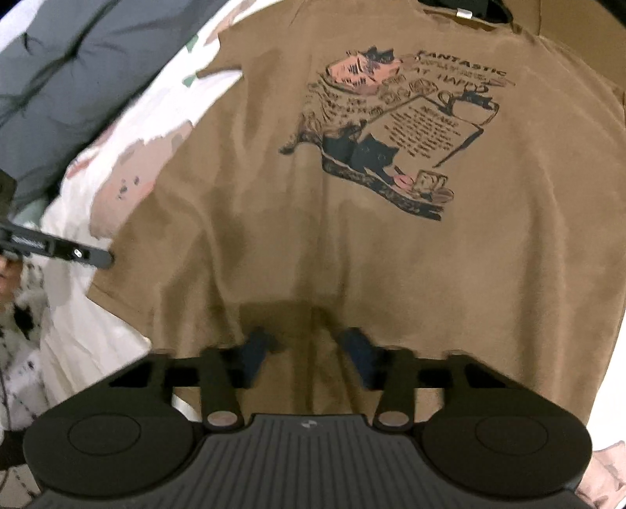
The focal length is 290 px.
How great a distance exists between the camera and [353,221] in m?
0.224

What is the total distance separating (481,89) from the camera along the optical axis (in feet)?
0.791

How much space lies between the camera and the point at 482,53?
0.259m

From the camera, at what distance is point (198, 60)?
473mm

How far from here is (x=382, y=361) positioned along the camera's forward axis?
9.5 cm

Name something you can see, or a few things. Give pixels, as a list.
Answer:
- grey quilted cover (78, 58)

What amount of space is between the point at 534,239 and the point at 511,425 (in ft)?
0.621

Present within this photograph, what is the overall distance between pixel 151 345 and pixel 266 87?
12.97 inches

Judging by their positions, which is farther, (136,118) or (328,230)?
(136,118)

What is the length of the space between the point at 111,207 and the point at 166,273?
0.693ft

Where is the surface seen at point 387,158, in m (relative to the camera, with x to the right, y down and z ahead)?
(0.068, -0.095, 0.240)

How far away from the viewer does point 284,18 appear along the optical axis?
0.384 metres

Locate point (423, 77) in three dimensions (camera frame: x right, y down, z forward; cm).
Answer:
(13.2, -21.9, 26.9)

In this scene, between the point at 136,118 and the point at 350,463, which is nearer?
the point at 350,463

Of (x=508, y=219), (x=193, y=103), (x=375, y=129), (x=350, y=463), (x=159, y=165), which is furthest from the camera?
(x=193, y=103)

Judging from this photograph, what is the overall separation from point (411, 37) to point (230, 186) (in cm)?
33.6

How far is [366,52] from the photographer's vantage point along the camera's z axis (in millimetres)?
311

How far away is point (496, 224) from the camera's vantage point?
7.47 inches
